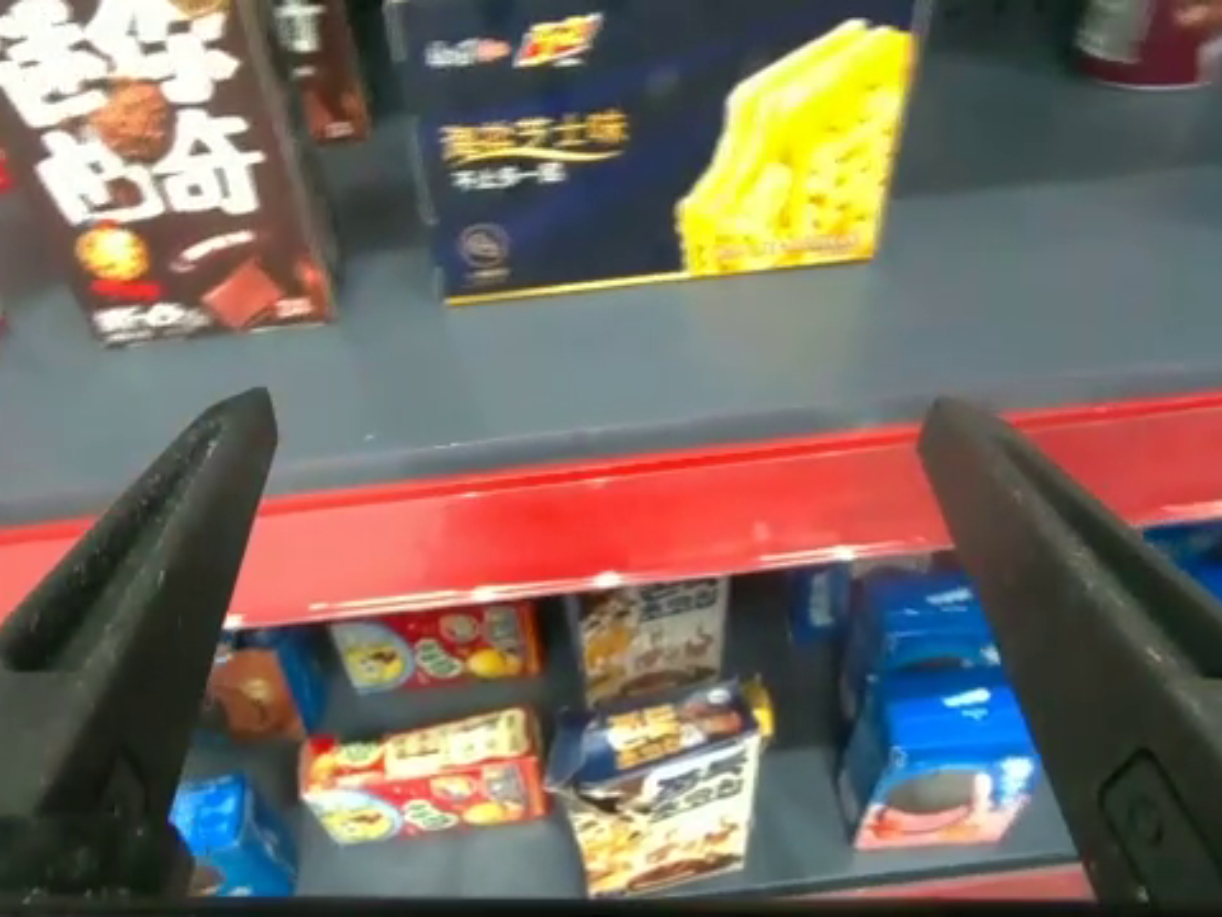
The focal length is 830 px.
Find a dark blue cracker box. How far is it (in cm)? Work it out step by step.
Location: (673, 141)
Endpoints: (421, 151), (897, 151)
Span in the image = 897 - 421 = 476 px
Actual span: about 15.2 cm
Depth = focal length * actual span / span in the image = 830 * 15.2 / 476 = 26.5 cm
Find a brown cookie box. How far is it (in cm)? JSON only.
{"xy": [138, 166], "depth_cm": 23.4}
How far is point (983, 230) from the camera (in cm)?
30.9
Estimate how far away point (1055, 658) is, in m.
0.09
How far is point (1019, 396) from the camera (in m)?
0.25
